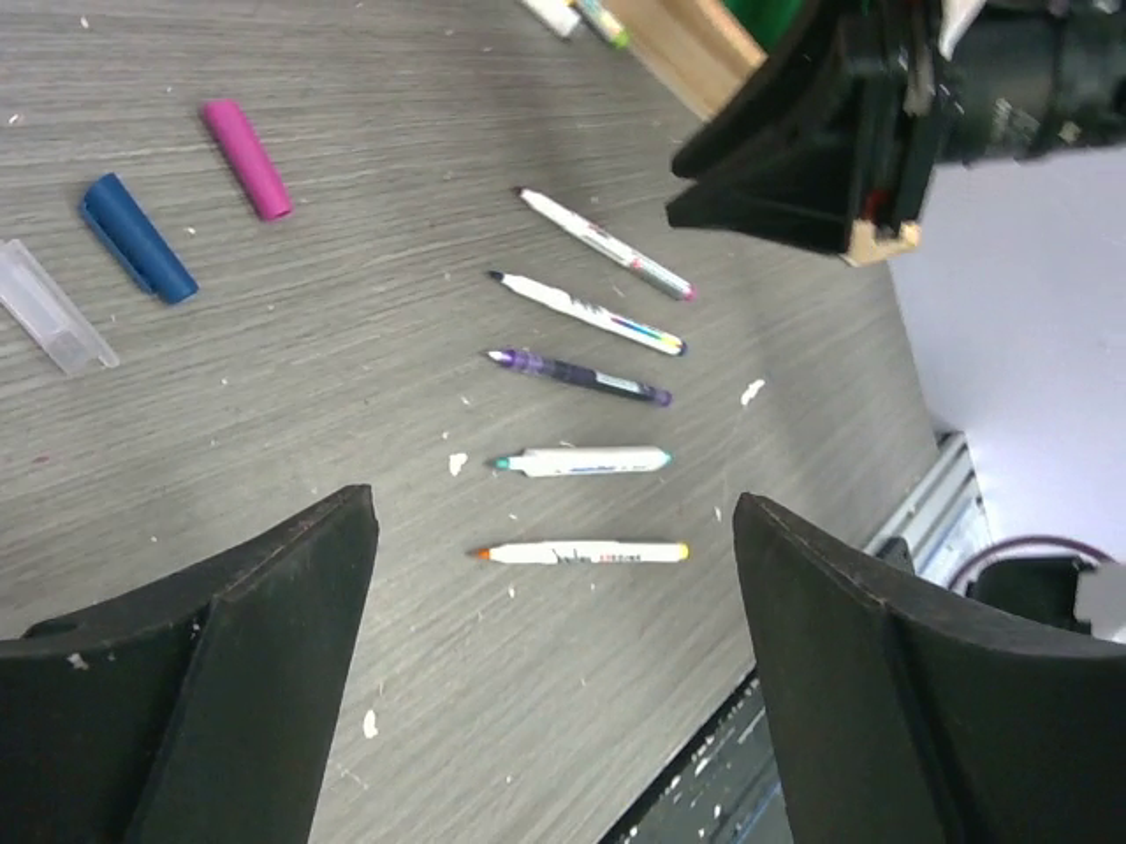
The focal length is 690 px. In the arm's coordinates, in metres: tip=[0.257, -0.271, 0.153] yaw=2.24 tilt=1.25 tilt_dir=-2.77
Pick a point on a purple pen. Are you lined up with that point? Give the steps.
Purple pen: at (521, 361)
Spot straight below the gripper: (305, 540)
Gap right in the image ≈ 0.086 m
Gap up in the image ≈ 0.086 m
Image right, in the arm's axes = (cos(yaw), sin(yaw)) = (cos(2.24), sin(2.24)) = (-0.620, 0.784)
Image up, in the arm's axes = (-sin(yaw), cos(yaw)) = (-0.784, -0.620)
Move = gap right * image right + gap up * image up = 0.086 * (-0.620, 0.784) + 0.086 * (-0.784, -0.620) = (-0.121, 0.014) m
Goal = tip + move = (0.257, -0.271) + (-0.121, 0.014) = (0.136, -0.257) m
Length of the move = sqrt((-0.121)^2 + 0.014^2) = 0.122 m
Lined up (within 0.02 m)? 0.122 >= 0.02, so no
